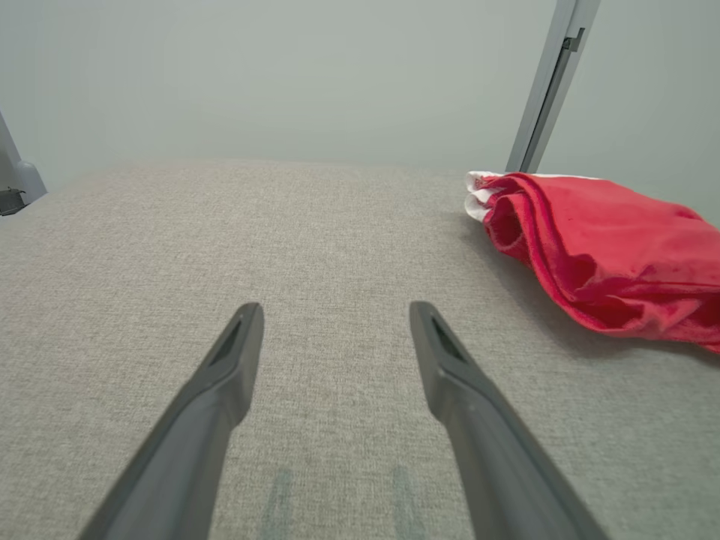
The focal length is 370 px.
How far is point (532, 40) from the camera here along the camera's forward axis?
56.2 cm

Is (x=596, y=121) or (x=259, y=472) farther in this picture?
(x=596, y=121)

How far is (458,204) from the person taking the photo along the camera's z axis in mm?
333

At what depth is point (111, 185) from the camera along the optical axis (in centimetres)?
35.1

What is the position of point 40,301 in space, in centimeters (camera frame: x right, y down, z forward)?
(-19.6, 1.9, 21.3)

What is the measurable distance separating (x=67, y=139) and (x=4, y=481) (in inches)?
26.98

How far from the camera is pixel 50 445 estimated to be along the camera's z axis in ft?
0.49

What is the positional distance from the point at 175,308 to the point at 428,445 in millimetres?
156

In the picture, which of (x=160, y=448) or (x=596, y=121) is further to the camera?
(x=596, y=121)

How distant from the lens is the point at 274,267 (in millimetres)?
245

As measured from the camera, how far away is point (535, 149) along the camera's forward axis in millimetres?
681

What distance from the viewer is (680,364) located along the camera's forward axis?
20.1 centimetres

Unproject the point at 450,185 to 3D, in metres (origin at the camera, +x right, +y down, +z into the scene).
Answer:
(0.090, -0.085, 0.377)

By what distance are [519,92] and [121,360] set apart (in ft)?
2.19

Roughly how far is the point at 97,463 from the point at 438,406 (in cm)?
15.1

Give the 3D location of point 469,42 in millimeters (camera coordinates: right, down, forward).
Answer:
(168, -349, 559)

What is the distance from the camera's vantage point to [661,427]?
6.85 inches

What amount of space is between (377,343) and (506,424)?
13.4 cm

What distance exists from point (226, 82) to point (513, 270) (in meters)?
0.54

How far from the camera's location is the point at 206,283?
9.06 inches

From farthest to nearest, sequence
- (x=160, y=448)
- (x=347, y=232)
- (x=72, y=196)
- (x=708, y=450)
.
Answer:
1. (x=72, y=196)
2. (x=347, y=232)
3. (x=708, y=450)
4. (x=160, y=448)

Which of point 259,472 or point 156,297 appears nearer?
point 259,472

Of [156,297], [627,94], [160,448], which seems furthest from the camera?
[627,94]
